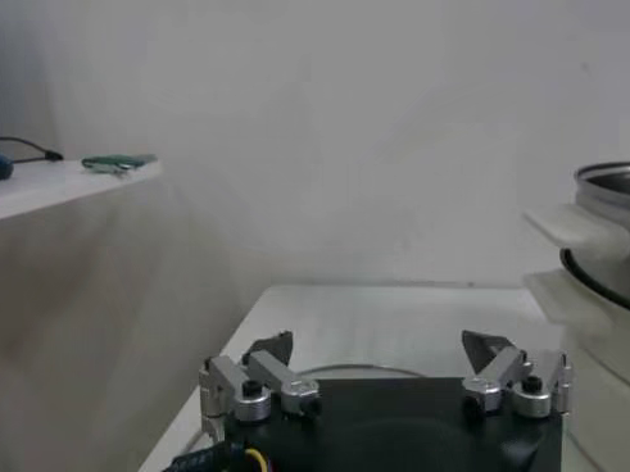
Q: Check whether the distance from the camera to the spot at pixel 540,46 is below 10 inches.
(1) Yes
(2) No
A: (2) No
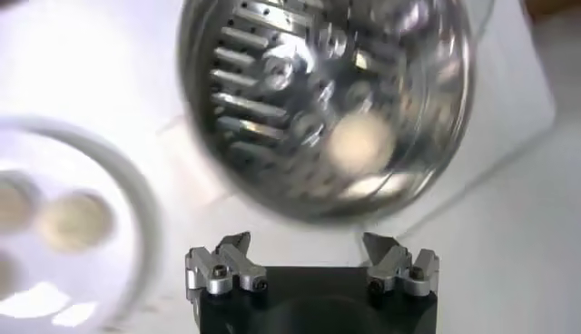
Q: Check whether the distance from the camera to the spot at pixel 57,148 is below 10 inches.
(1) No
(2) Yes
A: (1) No
